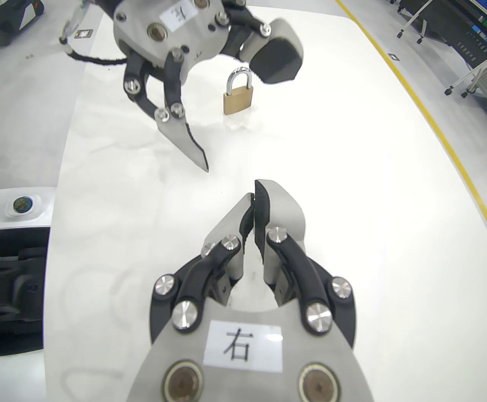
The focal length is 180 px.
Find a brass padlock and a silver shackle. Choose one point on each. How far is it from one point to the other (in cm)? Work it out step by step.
Brass padlock: at (237, 99), depth ~ 25.3 cm
Silver shackle: at (242, 70), depth ~ 22.3 cm
Gap across the image ~ 2.4 cm
Depth gap = 25.3 - 22.3 = 3.0 cm
Total distance = sqrt(gap across the image**2 + depth gap**2) = sqrt(2.4**2 + 3.0**2) = 3.8 cm
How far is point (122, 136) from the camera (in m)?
0.23
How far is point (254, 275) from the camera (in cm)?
18.2
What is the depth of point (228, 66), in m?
0.31
